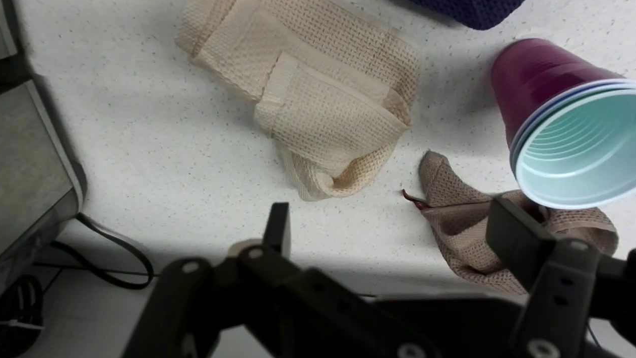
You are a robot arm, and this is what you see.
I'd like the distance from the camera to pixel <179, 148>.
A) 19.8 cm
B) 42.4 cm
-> B
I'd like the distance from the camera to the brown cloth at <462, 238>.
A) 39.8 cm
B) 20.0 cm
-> A
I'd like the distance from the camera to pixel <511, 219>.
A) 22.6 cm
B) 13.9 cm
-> B
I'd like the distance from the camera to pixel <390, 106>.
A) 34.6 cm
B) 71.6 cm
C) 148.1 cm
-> A
